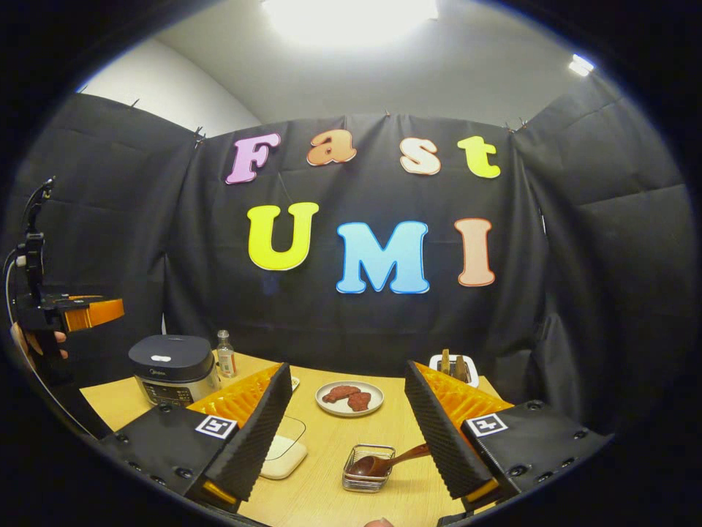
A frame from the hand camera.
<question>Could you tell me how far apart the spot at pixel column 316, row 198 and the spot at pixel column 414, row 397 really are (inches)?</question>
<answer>37.9</answer>
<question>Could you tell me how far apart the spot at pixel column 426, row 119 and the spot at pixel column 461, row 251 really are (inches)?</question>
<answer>33.2</answer>
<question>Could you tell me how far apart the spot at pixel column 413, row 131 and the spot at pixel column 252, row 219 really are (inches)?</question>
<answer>36.9</answer>
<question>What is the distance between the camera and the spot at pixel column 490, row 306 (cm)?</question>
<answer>85.0</answer>
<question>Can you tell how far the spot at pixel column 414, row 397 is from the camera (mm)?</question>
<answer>113</answer>
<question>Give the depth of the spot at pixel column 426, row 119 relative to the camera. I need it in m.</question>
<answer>1.001</answer>
